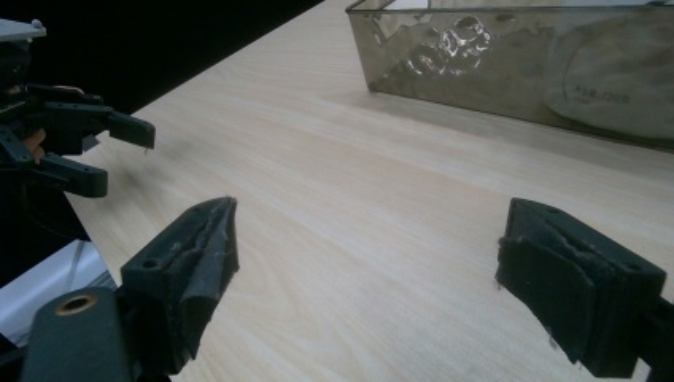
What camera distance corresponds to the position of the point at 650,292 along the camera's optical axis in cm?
6.1

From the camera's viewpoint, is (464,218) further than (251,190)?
No

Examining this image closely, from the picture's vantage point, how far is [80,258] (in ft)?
4.219

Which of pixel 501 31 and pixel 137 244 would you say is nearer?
pixel 501 31

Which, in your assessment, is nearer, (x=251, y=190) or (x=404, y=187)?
(x=404, y=187)

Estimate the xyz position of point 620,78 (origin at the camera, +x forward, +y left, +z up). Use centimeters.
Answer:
(18.1, -15.0, 5.9)

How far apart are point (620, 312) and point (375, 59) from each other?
27.4 cm

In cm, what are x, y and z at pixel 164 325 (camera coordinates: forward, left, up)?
(6.5, 3.3, -2.5)

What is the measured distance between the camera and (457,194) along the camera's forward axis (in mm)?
211

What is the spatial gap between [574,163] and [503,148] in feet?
0.135

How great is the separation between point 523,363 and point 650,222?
97 mm

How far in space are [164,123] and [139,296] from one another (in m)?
0.422

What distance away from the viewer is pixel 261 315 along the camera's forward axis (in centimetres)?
18.9

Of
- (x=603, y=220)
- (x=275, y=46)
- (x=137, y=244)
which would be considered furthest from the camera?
(x=275, y=46)

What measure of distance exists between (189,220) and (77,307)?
2.7 cm

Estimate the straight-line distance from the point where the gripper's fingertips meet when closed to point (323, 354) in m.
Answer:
0.089

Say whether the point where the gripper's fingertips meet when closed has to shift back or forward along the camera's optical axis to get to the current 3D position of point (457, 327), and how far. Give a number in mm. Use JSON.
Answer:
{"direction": "forward", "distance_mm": 43}

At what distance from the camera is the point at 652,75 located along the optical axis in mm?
171

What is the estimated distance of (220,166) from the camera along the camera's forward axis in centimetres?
31.8

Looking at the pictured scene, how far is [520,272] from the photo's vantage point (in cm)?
8.8

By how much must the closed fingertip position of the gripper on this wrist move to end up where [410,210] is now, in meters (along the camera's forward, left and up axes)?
(0.100, -0.037, -0.006)

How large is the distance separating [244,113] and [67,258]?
4.420 feet

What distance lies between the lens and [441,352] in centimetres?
14.9

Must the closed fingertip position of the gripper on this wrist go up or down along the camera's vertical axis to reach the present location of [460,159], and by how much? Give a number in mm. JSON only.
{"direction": "up", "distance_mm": 27}

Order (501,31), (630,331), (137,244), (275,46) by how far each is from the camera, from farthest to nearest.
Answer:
(275,46)
(137,244)
(501,31)
(630,331)

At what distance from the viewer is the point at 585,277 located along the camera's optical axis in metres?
0.067

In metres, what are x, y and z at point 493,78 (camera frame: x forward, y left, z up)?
(0.232, -0.106, 0.075)
